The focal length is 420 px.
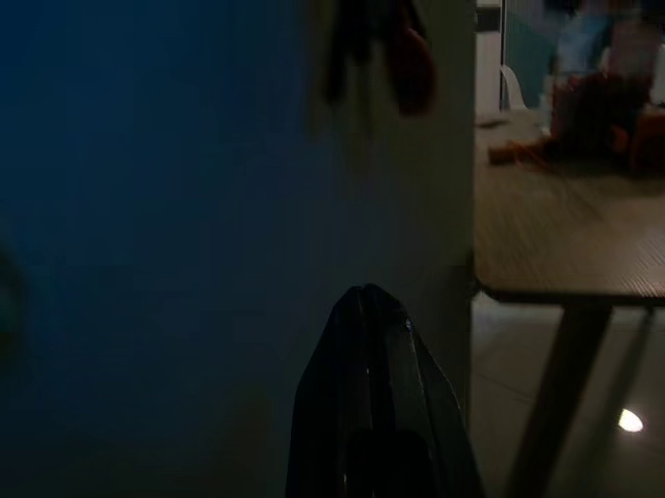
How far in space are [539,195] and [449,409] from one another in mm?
624

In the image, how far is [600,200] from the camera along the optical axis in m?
0.565

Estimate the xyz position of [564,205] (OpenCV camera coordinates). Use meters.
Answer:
(0.312, -0.060, 0.558)

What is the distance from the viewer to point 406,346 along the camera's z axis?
3.03 inches

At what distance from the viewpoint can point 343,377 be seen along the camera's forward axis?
0.249 feet

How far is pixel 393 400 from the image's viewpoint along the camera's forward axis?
0.070 meters

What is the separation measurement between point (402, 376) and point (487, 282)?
14.27 inches

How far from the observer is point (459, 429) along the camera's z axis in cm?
6.7

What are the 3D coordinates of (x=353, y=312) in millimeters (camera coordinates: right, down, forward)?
(4, 14, 90)

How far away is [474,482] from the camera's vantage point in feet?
0.200

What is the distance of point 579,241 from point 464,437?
1.555ft

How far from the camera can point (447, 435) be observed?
6.5 cm

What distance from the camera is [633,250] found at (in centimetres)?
43.5

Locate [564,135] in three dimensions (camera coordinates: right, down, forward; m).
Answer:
(0.430, -0.214, 0.767)

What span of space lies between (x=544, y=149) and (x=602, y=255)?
42.7 cm

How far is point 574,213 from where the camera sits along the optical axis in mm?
533

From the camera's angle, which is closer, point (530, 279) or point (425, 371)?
point (425, 371)

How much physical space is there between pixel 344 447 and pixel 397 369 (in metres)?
0.016

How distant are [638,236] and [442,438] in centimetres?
51.7
